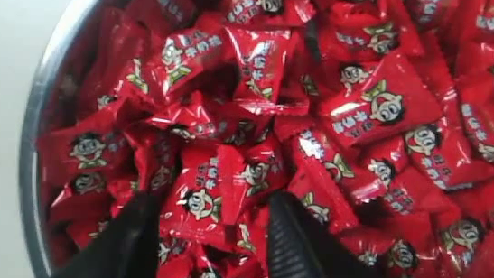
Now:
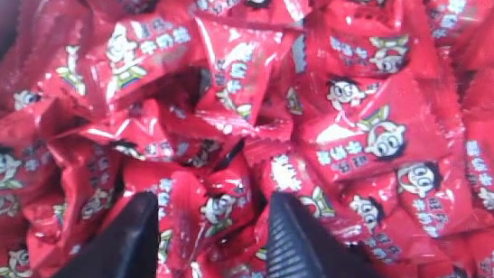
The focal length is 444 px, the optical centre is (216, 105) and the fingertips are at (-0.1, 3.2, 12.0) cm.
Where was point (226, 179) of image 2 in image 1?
[261, 151]
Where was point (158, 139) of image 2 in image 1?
[204, 120]
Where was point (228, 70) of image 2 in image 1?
[251, 63]
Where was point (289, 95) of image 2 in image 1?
[306, 80]
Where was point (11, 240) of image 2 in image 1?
[99, 213]
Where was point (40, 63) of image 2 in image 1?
[114, 73]
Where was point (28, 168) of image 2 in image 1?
[110, 149]
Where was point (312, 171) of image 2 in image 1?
[330, 140]
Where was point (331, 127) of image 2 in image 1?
[342, 102]
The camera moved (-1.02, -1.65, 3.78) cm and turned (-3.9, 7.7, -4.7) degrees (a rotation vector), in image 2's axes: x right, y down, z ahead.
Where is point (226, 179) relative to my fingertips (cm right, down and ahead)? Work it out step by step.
Same point in image 1: (261, 151)
Lens distortion: small
With the camera's turn undone = (261, 151) rotated by (3.9, -7.7, 4.7) degrees = (198, 122)
Disparity in y = 122 - 179 = -57 px
Pixels from centre = 122 - 105 = 17 px
Depth = (focal length · move down - pixels from centre · move ahead) / disparity = (444 · (-1.65) - 17 · 3.78) / (-57) = (-732.6 - 64.26) / (-57) = -796.86 / (-57) = 14.0 cm
Right of the camera = (x - centre x) · depth / focal length = (226 - 216) · 14.0 / 444 = 0.3 cm
Down from the camera = (y - centre y) · depth / focal length = (179 - 105) · 14.0 / 444 = 2.3 cm
From the fingertips = (right, down, depth) - fingertips = (0.3, 2.3, 14.0) - (-0.1, 3.2, 12.0) = (0.4, -0.9, 2.0) cm
Is that point where the fingertips would close? no
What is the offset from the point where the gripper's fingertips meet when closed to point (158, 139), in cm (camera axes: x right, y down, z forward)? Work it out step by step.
Same point in image 1: (204, 120)
Lens distortion: small
With the camera's turn undone = (204, 120) rotated by (3.9, -7.7, 4.7) degrees = (144, 86)
Disparity in y = 86 - 139 = -53 px
Pixels from centre = 86 - 105 = -19 px
Depth = (focal length · move down - pixels from centre · move ahead) / disparity = (444 · (-1.65) - (-19) · 3.78) / (-53) = (-732.6 - (-71.82)) / (-53) = -660.78 / (-53) = 12.5 cm
Right of the camera = (x - centre x) · depth / focal length = (158 - 216) · 12.5 / 444 = -1.6 cm
Down from the camera = (y - centre y) · depth / focal length = (139 - 105) · 12.5 / 444 = 1.0 cm
From the fingertips = (right, down, depth) - fingertips = (-1.6, 1.0, 12.5) - (-0.1, 3.2, 12.0) = (-1.5, -2.2, 0.5) cm
Is that point where the fingertips would close? no
